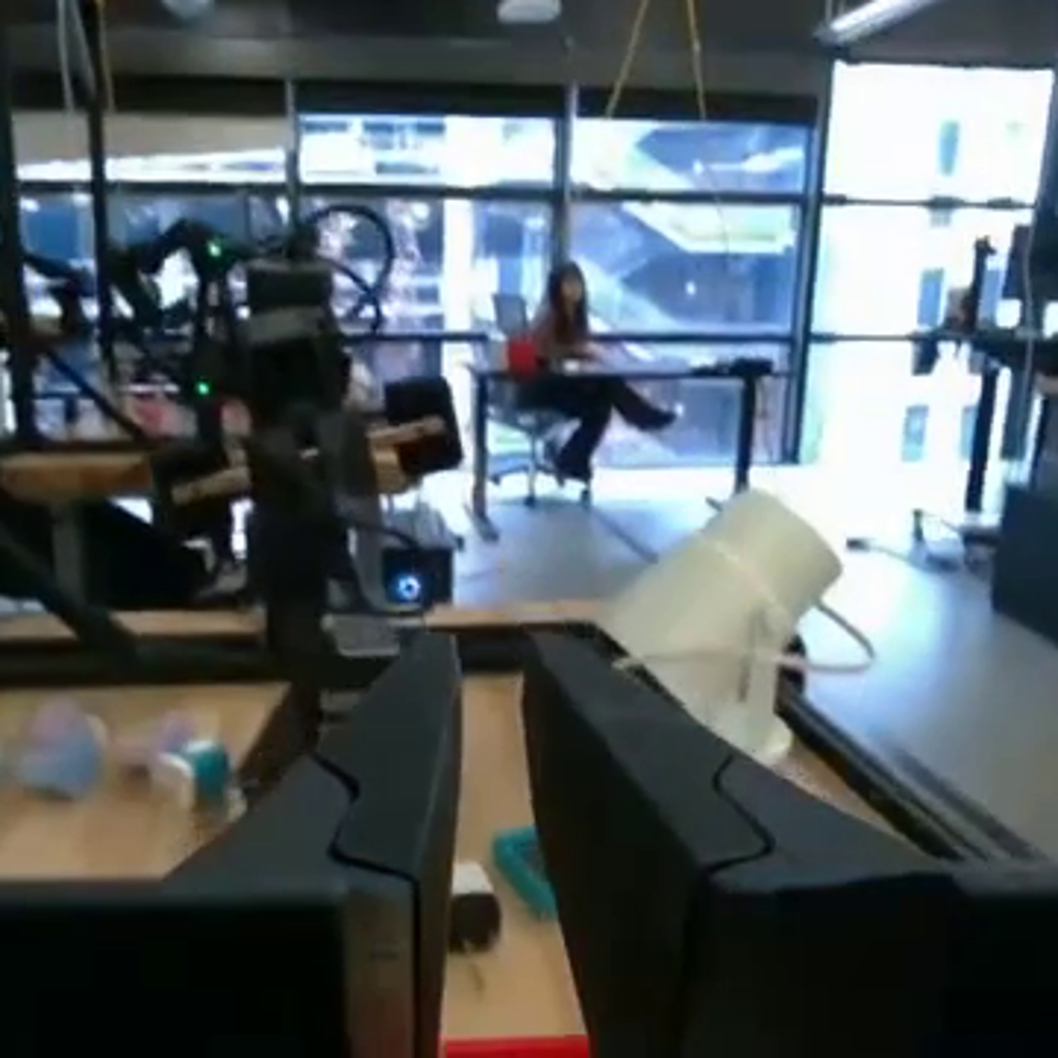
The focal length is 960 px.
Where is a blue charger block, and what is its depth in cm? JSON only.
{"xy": [518, 868], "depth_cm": 52.3}
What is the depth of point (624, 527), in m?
3.949
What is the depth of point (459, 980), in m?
0.453
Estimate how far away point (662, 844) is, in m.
0.064
